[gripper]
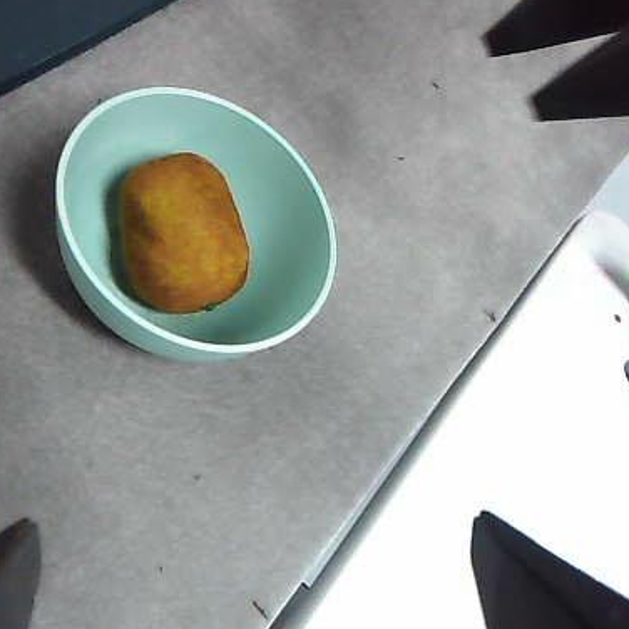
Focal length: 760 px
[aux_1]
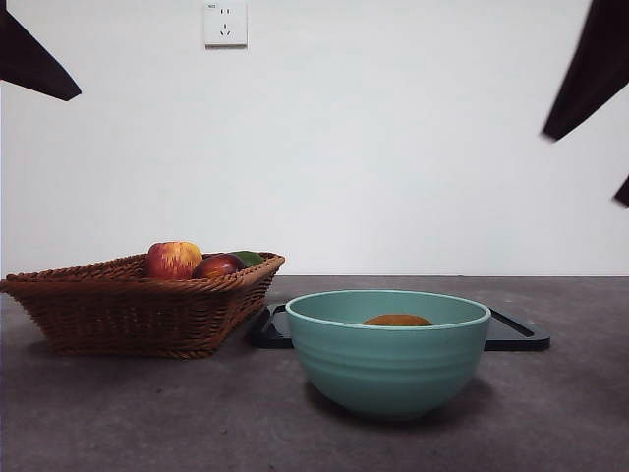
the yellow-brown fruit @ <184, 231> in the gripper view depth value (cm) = 31.3
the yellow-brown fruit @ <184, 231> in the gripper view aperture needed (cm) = 5.2
